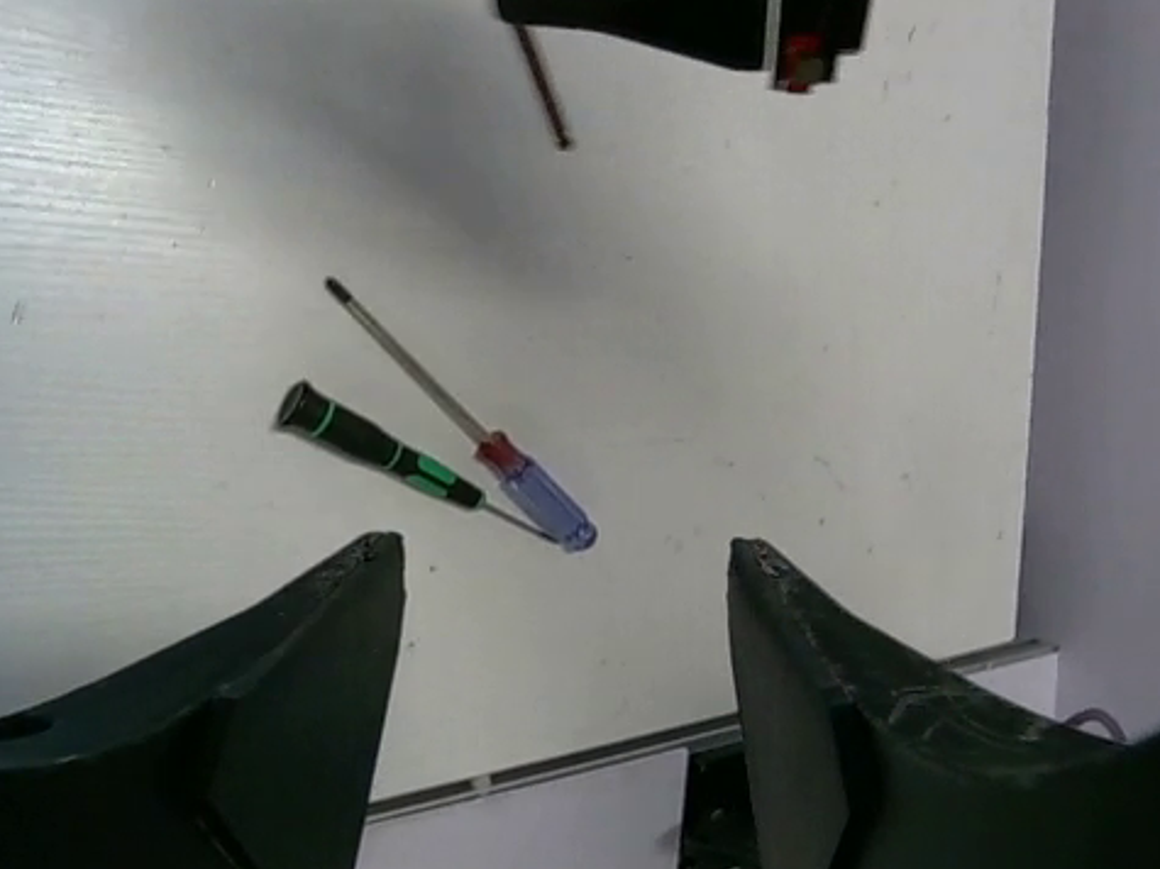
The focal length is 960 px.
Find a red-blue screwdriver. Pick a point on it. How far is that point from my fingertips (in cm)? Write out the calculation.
Where the fingertips would meet: at (562, 559), depth ≈ 14.9 cm
Red-blue screwdriver: at (526, 479), depth ≈ 43.8 cm
Ahead = object depth - fingertip depth = 43.8 - 14.9 = 28.9 cm
Right of the fingertips ≈ -2.7 cm
Down from the fingertips ≈ -0.4 cm
Distance = √(ahead² + right² + down²) = √(28.9² + (-2.7)² + (-0.4)²) = 29.0 cm
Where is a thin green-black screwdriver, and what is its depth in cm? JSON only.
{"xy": [308, 416], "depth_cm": 37.2}
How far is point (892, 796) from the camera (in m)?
0.07
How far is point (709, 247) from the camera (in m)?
0.51
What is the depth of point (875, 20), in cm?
57.0
